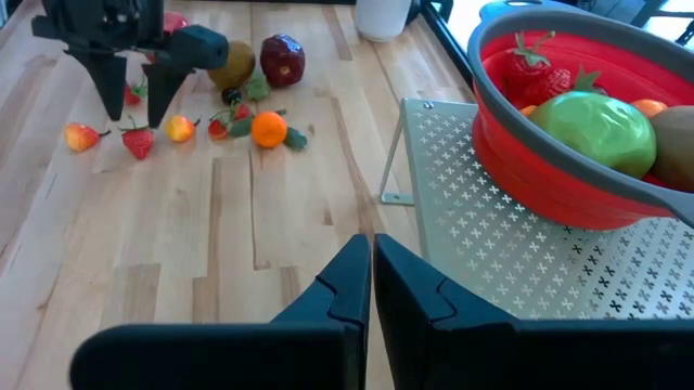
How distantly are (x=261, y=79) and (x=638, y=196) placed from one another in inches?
17.43

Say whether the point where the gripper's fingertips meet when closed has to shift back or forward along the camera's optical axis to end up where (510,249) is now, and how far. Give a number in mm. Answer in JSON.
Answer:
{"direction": "forward", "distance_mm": 122}

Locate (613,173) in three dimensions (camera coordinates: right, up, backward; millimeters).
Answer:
(131, 10, -170)

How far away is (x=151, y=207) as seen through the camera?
1.232 ft

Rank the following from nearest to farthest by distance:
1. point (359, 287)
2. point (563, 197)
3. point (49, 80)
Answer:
point (359, 287) < point (563, 197) < point (49, 80)

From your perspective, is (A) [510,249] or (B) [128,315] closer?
(A) [510,249]

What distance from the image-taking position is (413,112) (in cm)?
31.1

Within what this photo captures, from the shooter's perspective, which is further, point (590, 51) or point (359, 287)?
point (590, 51)

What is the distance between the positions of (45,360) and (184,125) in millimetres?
267

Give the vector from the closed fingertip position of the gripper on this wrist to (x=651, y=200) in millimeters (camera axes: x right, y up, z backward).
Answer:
(138, 15, -60)

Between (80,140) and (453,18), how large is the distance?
68.3cm

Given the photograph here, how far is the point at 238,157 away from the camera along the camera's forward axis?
1.417ft

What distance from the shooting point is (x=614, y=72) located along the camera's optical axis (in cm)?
29.1

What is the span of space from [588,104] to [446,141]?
10.2 cm

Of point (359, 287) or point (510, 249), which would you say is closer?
point (359, 287)

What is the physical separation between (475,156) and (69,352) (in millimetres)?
366

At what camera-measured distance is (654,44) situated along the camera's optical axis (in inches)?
10.79

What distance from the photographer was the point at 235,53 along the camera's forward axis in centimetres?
48.1

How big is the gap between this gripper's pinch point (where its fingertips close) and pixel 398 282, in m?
0.034

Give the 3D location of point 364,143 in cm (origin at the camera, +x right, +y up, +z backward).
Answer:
(2.8, 6.8, -47.2)

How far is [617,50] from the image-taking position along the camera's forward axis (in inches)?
11.31

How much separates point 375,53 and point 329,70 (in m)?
0.104

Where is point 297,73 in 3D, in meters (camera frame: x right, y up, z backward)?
(-0.066, 0.174, -0.503)

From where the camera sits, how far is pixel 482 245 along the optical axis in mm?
232

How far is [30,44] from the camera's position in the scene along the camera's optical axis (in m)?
0.520

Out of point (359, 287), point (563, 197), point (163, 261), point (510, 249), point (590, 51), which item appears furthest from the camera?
point (163, 261)

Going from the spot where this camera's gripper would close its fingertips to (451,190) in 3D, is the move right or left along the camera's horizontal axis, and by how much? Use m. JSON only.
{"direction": "right", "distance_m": 0.069}
